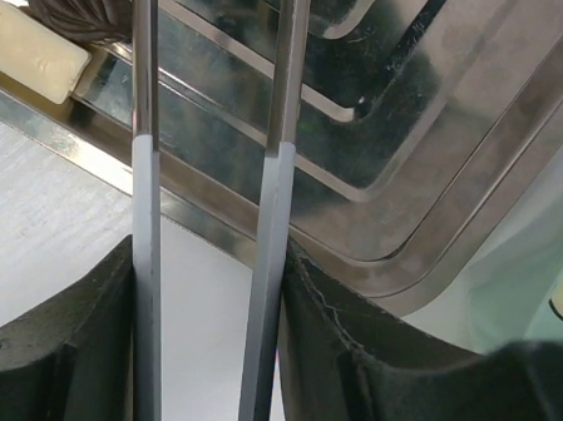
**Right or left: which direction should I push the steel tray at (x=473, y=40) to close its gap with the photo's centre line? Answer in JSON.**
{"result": "left"}

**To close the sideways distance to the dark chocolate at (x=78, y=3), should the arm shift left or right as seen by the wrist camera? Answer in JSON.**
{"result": "left"}

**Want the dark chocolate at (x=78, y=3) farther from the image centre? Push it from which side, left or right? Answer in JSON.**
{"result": "right"}

